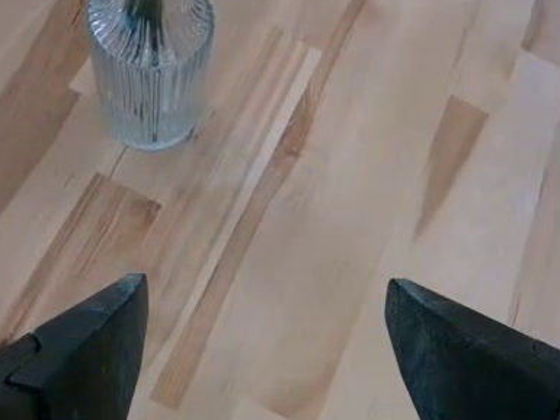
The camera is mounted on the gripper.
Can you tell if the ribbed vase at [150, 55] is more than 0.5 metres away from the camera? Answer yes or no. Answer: No.
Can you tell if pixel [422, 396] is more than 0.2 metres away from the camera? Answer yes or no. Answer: No.
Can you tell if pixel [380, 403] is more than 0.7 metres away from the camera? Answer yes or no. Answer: No.
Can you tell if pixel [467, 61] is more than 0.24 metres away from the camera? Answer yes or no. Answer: Yes.
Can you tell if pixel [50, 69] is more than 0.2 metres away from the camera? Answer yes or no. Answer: Yes.
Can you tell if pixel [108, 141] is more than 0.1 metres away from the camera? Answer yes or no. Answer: Yes.
